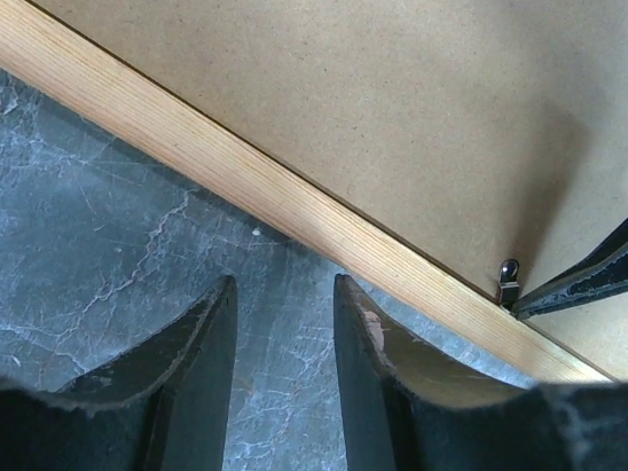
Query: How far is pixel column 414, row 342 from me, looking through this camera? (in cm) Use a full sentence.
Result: Pixel column 414, row 342 lies at roughly 9.5cm from the camera.
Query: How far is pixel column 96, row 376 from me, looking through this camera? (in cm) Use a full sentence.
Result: Pixel column 96, row 376 lies at roughly 7.5cm from the camera.
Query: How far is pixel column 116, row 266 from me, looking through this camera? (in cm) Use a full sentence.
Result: Pixel column 116, row 266 lies at roughly 14.0cm from the camera.
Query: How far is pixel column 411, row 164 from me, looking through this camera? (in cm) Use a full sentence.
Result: Pixel column 411, row 164 lies at roughly 15.1cm from the camera.
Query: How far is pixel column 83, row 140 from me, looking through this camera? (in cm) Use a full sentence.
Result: Pixel column 83, row 140 lies at roughly 12.8cm from the camera.
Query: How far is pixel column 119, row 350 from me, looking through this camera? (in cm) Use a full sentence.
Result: Pixel column 119, row 350 lies at roughly 14.8cm from the camera.
